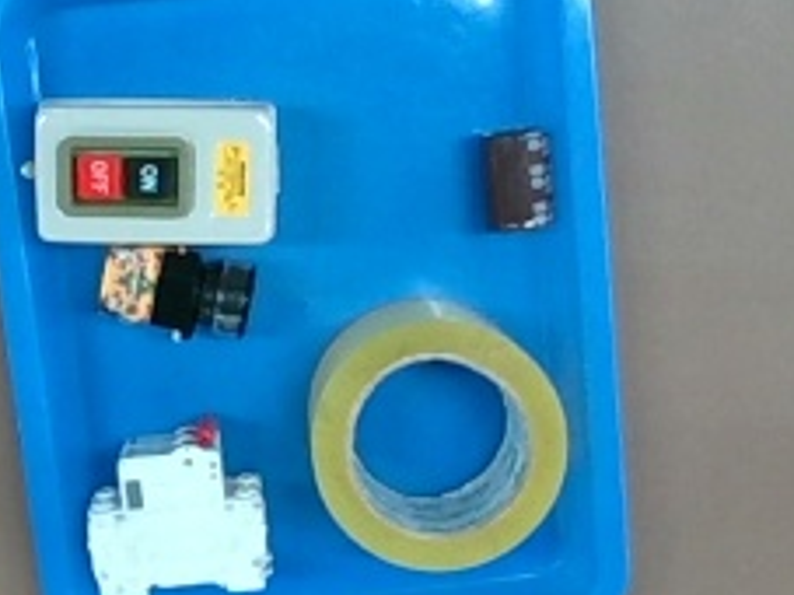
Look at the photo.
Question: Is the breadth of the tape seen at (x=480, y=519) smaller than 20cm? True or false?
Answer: True

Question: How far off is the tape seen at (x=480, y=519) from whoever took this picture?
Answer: I'd say 59.8cm.

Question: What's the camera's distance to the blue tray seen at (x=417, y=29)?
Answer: About 60.0cm from the camera.

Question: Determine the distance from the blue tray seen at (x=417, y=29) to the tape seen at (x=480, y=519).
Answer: Estimated: 21.8cm.

